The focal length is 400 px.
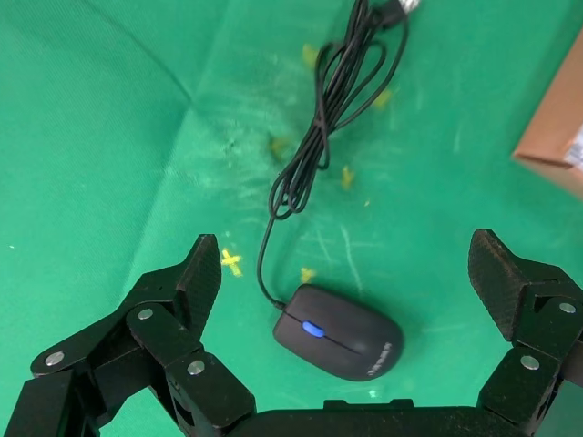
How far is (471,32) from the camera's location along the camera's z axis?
26.8 cm

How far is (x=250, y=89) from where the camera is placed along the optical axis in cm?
24.6

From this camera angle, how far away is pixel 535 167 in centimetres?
30.6

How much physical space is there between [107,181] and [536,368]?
23.8 centimetres

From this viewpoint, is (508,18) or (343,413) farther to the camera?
(508,18)

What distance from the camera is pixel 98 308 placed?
0.882ft

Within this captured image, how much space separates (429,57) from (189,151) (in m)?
0.17

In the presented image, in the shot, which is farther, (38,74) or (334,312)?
(334,312)

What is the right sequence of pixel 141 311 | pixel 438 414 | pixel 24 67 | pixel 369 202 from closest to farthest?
pixel 438 414
pixel 141 311
pixel 24 67
pixel 369 202

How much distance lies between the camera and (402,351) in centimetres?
32.6

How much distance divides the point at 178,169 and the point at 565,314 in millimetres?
218

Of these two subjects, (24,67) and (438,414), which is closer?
(438,414)

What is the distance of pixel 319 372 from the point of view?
0.33 m

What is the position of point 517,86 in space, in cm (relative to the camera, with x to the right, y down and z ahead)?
(17.1, -10.0, 28.9)

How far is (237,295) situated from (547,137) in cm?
25.7

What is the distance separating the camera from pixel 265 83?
0.810ft

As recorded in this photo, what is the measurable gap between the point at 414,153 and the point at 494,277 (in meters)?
0.17

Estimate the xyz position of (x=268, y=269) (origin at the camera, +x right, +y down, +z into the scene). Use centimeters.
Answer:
(-1.6, 3.7, 28.9)

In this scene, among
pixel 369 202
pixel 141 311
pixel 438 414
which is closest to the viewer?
pixel 438 414

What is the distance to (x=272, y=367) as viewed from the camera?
1.039 feet

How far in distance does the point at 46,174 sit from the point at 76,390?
19.1cm

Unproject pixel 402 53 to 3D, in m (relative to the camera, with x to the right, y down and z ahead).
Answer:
(0.074, -0.110, 0.260)

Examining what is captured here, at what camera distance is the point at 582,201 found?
33.6cm
